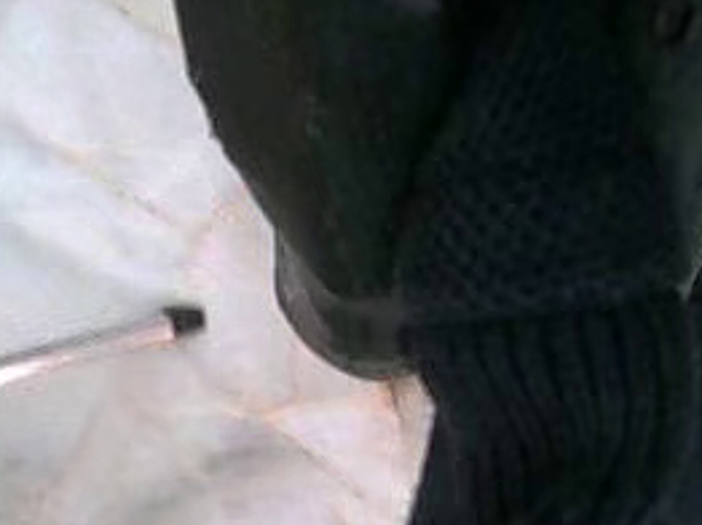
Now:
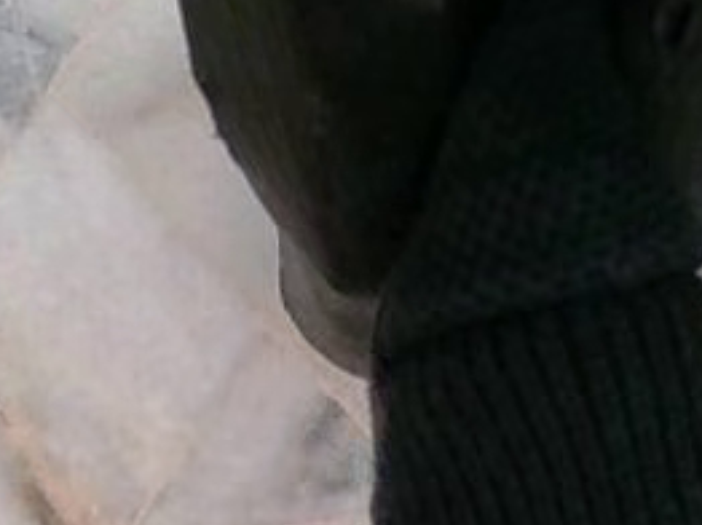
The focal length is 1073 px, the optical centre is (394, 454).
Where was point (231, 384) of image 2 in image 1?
hidden
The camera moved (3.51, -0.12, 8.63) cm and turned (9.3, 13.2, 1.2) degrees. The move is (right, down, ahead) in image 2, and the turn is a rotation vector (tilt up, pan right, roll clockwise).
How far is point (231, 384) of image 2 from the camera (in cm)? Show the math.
Match in image 1: hidden, so can't triangulate
Estimated depth ≈ 79.1 cm
